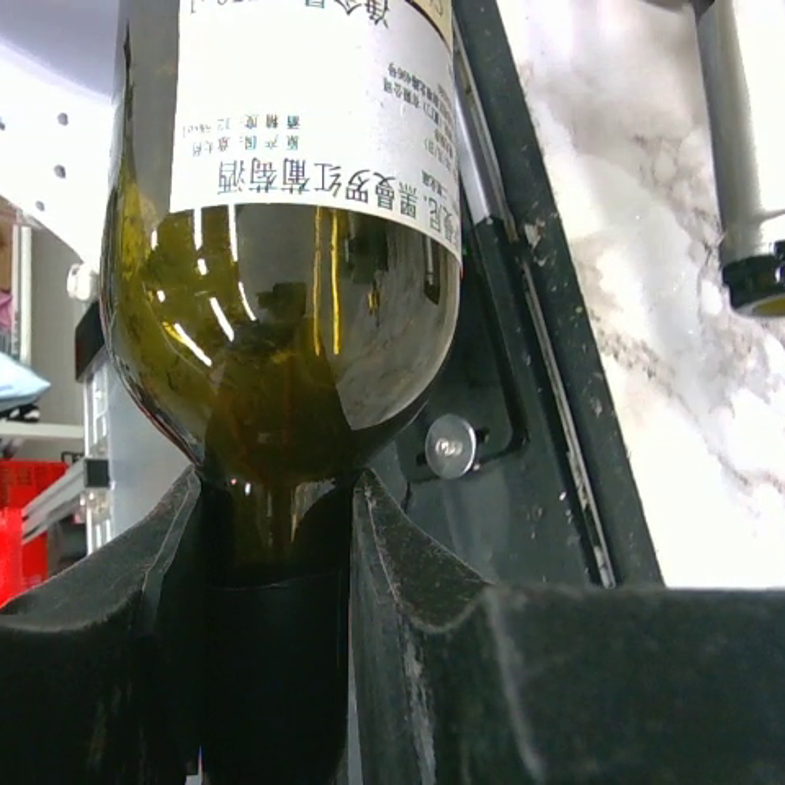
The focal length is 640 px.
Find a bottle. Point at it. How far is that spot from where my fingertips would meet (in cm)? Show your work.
Where the fingertips would meet: pixel (288, 481), depth ~ 14.9 cm
Bottle: pixel (282, 262), depth ~ 10.2 cm
Ahead = object depth - fingertip depth = 10.2 - 14.9 = -4.7 cm
Right of the fingertips ~ 0.1 cm
Down from the fingertips ~ -4.1 cm
Total distance = sqrt(ahead**2 + right**2 + down**2) = sqrt((-4.7)**2 + 0.1**2 + (-4.1)**2) = 6.2 cm
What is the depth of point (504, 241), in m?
0.300
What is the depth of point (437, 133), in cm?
11.9
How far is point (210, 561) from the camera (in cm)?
10.3
